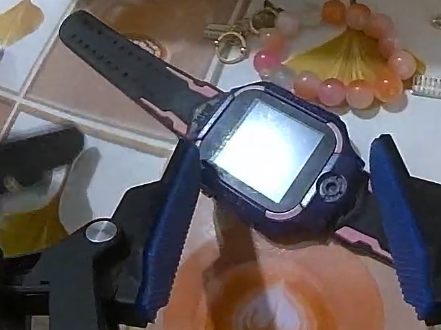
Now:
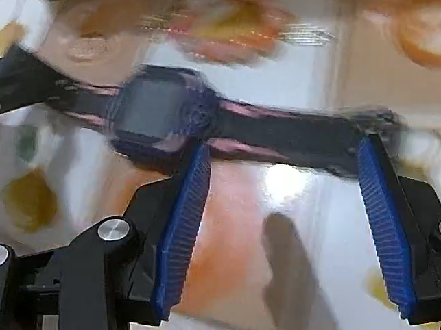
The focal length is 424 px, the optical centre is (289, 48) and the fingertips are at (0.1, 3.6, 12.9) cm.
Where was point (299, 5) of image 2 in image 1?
[423, 46]
